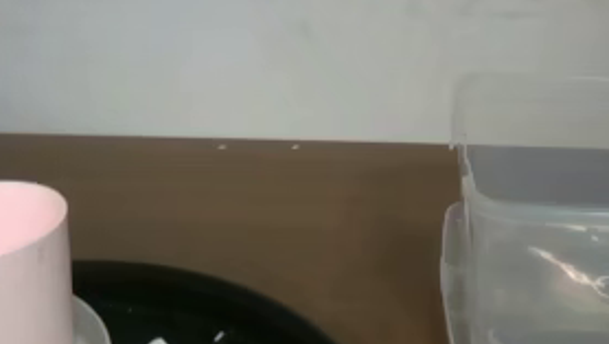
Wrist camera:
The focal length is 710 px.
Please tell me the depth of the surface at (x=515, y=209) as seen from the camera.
29.2 centimeters
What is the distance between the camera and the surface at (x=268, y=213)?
51.8 centimeters
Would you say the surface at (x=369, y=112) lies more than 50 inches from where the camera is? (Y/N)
N
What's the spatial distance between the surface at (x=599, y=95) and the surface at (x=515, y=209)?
18.6 centimeters
